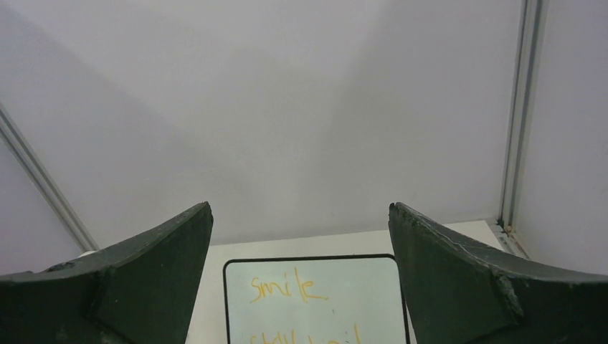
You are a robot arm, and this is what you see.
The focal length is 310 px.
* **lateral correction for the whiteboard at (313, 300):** Right
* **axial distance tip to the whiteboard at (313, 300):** 6.9 cm
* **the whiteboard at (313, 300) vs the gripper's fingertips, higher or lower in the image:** Lower
